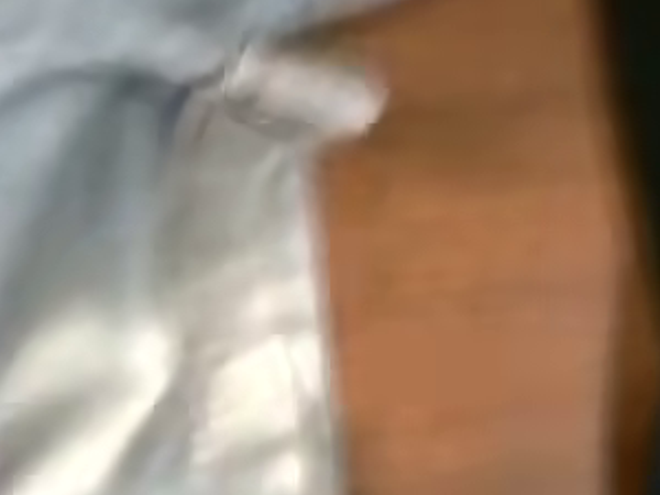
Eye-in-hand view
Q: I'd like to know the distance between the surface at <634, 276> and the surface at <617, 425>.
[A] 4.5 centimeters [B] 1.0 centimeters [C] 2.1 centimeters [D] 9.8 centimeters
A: [A] 4.5 centimeters
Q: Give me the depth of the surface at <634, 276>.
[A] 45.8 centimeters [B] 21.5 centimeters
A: [B] 21.5 centimeters
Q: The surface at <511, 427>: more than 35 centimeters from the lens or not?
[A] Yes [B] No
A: [B] No
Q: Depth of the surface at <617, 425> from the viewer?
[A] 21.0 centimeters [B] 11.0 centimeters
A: [A] 21.0 centimeters
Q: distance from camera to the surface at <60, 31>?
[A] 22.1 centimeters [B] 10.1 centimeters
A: [A] 22.1 centimeters
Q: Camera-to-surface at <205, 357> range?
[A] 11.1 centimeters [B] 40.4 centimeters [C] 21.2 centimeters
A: [C] 21.2 centimeters
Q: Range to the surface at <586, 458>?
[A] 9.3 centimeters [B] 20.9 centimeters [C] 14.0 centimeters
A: [B] 20.9 centimeters
